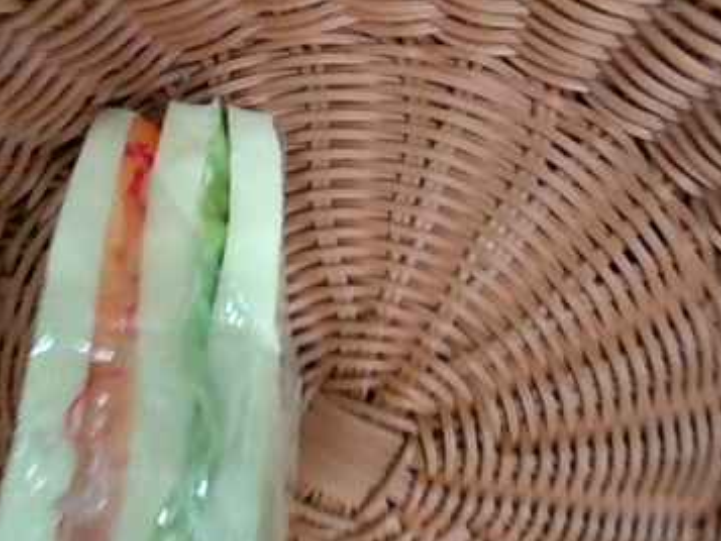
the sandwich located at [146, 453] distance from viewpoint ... 5.9in
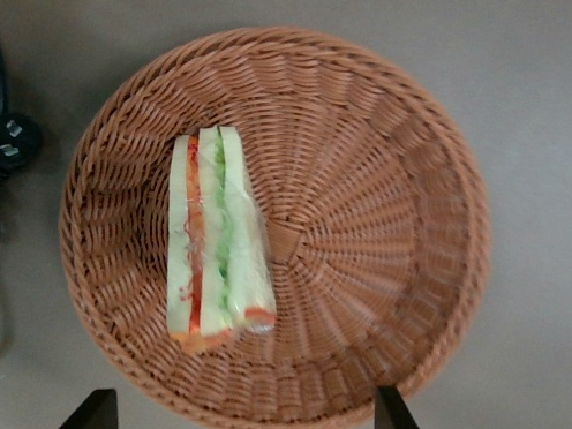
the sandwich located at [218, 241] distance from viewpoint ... 11.1in
